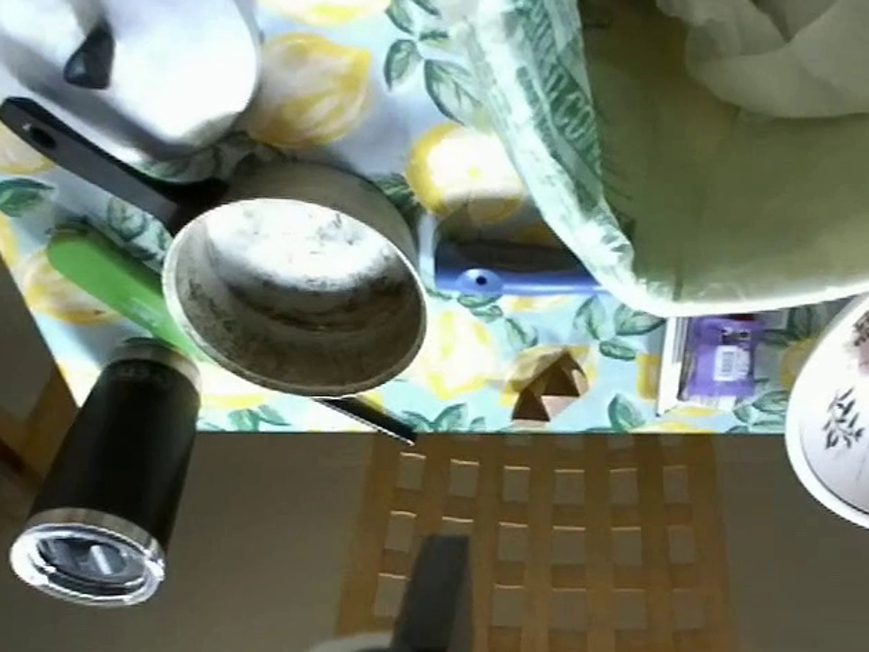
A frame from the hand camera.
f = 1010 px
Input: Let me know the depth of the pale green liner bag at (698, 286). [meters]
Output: 0.423 meters
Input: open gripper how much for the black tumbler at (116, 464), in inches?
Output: 3.3 inches
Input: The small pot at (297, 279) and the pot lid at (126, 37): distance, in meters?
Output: 0.194 meters
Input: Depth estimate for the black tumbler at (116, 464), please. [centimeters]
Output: 66.4 centimeters
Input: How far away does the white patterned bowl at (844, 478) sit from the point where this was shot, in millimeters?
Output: 776 millimeters
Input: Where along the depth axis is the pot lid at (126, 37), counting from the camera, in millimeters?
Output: 534 millimeters
